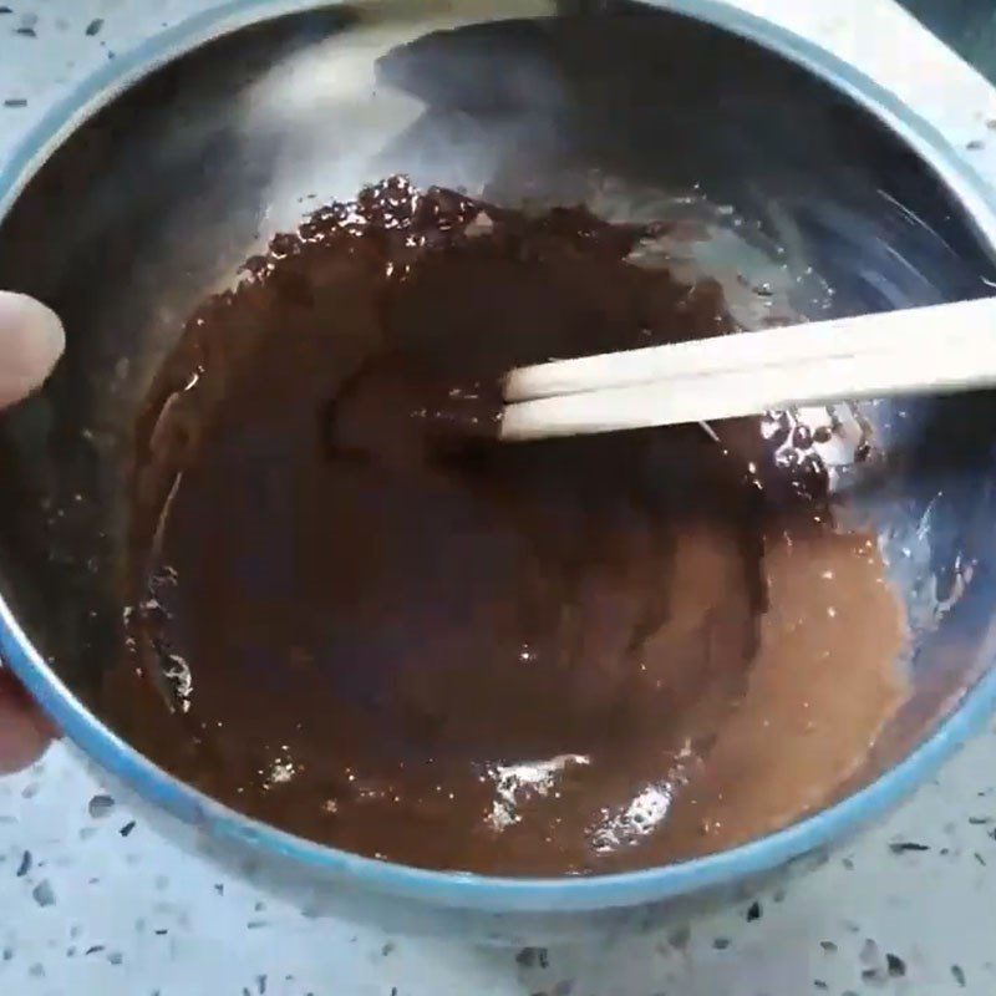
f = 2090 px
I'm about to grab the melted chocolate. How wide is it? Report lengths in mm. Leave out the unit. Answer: 140
